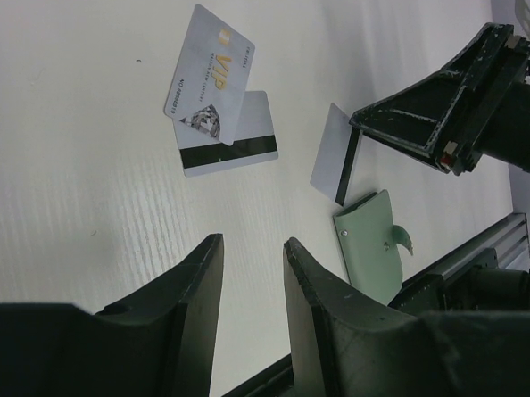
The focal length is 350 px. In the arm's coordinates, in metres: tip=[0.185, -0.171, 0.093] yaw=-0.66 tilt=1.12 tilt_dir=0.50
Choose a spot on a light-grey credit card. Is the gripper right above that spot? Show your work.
Light-grey credit card: pixel (205, 97)
Going straight down, the gripper lands at: (167, 244)
Error right in the image ≈ 0.024 m
Error up in the image ≈ 0.097 m
Image right, in the arm's axes = (cos(yaw), sin(yaw)) = (cos(-0.66), sin(-0.66)) = (0.790, -0.613)
Image up, in the arm's axes = (-sin(yaw), cos(yaw)) = (0.613, 0.790)
Move = error right * image right + error up * image up = 0.024 * (0.790, -0.613) + 0.097 * (0.613, 0.790) = (0.078, 0.062) m
Target = tip + move = (0.185, -0.171) + (0.078, 0.062) = (0.263, -0.109) m
Length of the move = sqrt(0.078^2 + 0.062^2) = 0.100 m
Lined up (within 0.02 m)? 0.100 >= 0.02, so no
